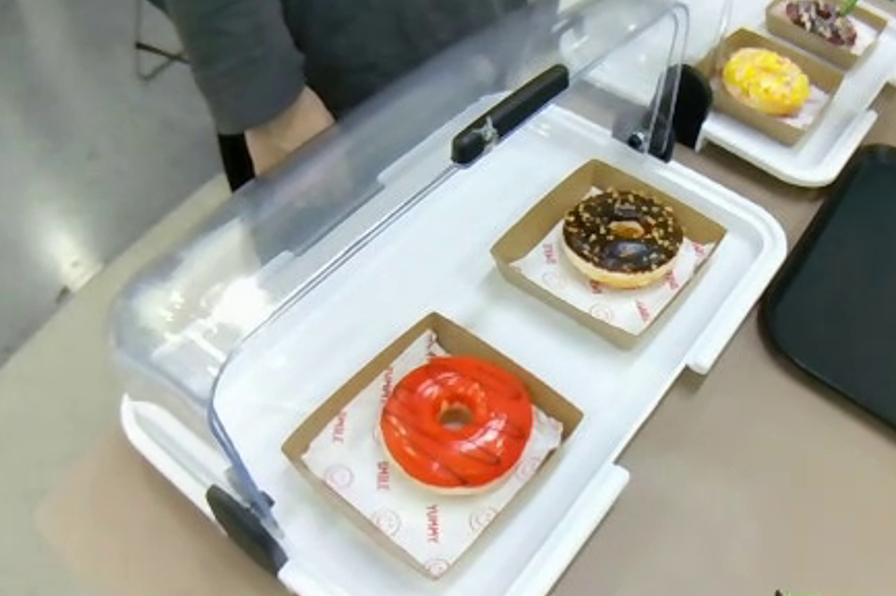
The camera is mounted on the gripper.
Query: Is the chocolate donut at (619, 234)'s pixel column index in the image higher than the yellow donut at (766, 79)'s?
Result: no
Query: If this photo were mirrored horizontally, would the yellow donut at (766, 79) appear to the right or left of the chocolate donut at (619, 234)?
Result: left
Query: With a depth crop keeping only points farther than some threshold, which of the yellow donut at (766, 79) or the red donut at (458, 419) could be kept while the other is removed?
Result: the yellow donut
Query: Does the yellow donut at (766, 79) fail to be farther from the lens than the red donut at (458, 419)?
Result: no
